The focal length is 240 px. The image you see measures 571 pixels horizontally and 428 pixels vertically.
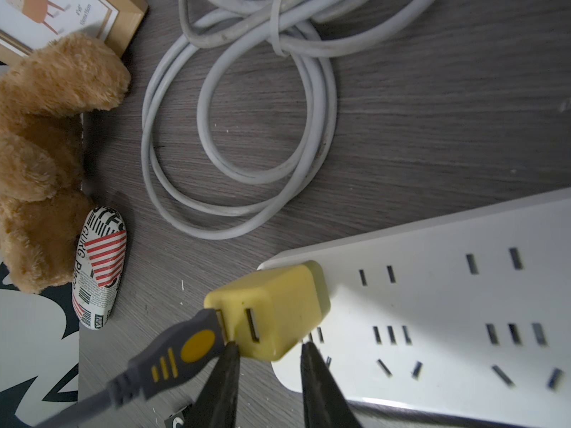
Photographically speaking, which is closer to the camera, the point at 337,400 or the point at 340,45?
the point at 337,400

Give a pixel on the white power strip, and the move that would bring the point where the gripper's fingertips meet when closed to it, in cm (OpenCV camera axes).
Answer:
(464, 296), offset (7.3, -2.2, 0.1)

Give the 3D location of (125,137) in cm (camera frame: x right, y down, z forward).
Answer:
(-17.8, -7.9, 25.9)

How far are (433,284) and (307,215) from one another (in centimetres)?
7.5

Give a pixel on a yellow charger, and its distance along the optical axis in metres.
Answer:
(271,307), 0.086 metres

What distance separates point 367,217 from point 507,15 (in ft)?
0.322

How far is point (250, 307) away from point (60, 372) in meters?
0.567

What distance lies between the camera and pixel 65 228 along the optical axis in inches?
10.64

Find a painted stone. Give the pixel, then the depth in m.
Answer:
(100, 266), 0.259 m

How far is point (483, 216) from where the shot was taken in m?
0.092

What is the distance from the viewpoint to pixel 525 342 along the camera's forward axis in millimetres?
88

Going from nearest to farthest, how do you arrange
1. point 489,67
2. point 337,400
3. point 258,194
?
point 337,400 → point 489,67 → point 258,194

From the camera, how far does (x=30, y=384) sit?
382 millimetres

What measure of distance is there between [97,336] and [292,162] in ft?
1.241

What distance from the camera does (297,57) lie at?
0.138 m

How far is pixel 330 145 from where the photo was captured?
0.145 m

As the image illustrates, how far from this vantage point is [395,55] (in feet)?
0.417

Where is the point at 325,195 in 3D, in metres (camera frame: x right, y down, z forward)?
(0.024, -0.011, 0.148)

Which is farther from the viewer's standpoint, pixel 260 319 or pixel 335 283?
pixel 335 283

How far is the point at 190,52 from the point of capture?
191 mm

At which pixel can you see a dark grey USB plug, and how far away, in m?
(174, 356), 0.079 m
